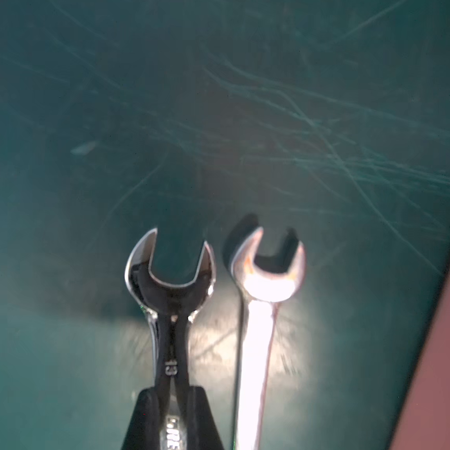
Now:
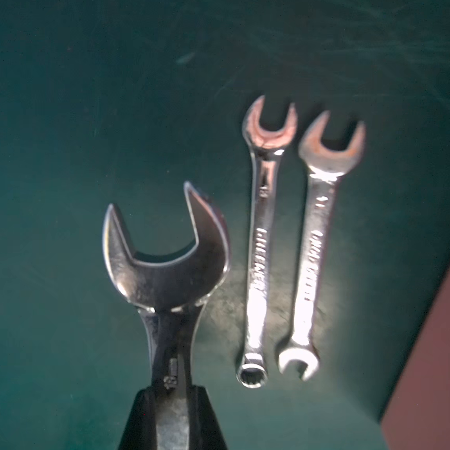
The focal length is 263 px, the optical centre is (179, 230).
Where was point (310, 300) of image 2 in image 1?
[250, 435]
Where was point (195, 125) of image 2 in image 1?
[100, 229]
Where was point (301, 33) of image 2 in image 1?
[228, 134]
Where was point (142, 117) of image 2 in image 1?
[28, 216]
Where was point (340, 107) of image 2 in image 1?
[274, 222]
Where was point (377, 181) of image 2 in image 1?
[321, 304]
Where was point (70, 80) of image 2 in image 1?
out of view
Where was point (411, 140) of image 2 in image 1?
[355, 261]
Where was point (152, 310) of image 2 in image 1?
moved
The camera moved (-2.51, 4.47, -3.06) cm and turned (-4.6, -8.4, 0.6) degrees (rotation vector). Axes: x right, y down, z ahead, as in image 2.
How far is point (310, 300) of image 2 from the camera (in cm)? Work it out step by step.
In image 1: (250, 435)
Lens distortion: small, but non-square pixels can throw off triangulation
Estimated depth ≈ 16.3 cm
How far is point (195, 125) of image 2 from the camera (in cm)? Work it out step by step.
In image 1: (100, 229)
Lens distortion: small, but non-square pixels can throw off triangulation
Estimated depth ≈ 14.3 cm
